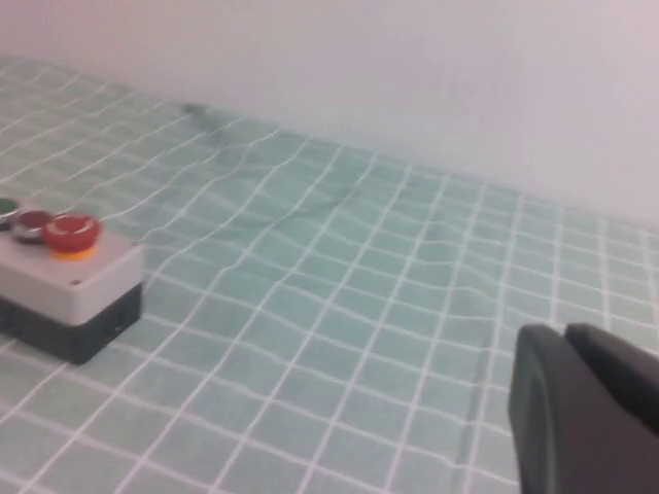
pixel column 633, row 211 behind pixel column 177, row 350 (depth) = 29 cm
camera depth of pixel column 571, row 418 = 6 cm
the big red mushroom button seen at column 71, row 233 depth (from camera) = 43 cm
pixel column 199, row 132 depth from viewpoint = 84 cm
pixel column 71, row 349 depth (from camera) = 43 cm
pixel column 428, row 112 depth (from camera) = 80 cm
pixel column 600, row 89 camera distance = 71 cm
